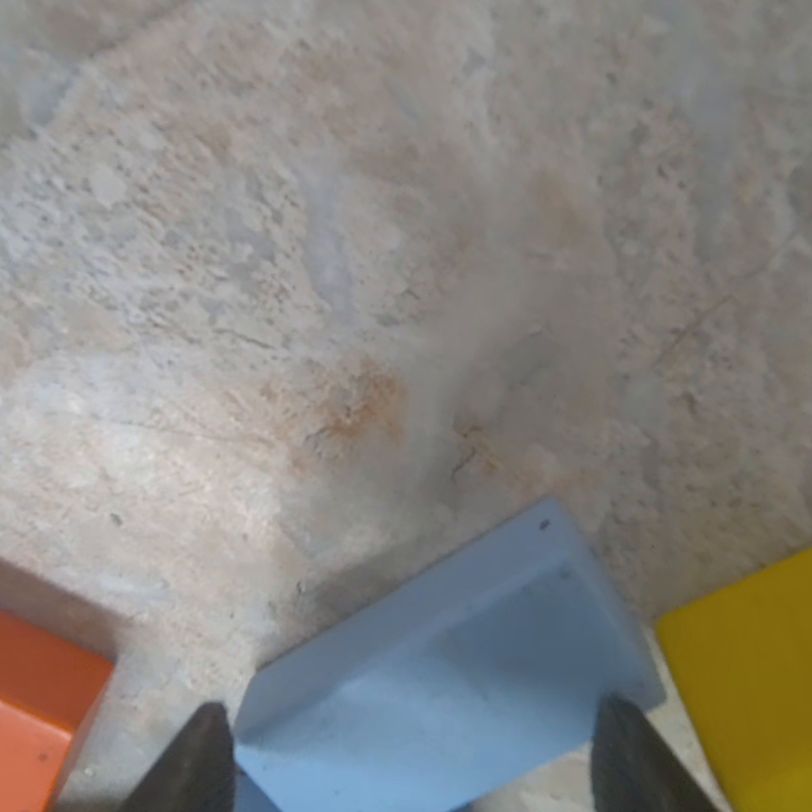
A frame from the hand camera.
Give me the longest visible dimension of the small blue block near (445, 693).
It measures roughly 62 millimeters.

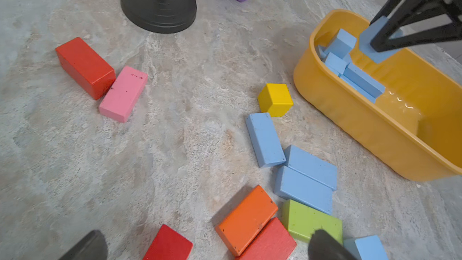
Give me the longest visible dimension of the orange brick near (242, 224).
It measures roughly 58 millimeters.

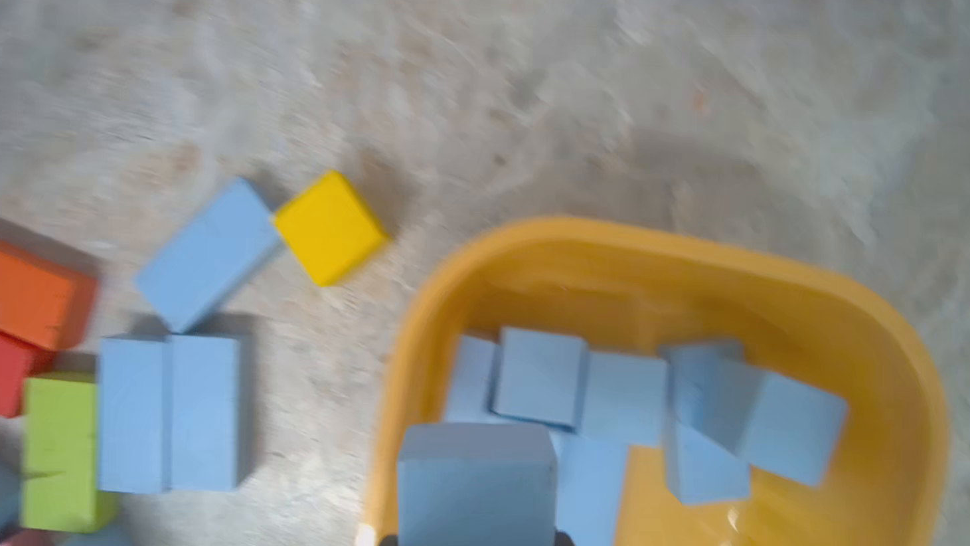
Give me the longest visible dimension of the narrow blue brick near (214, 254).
It measures roughly 61 millimeters.

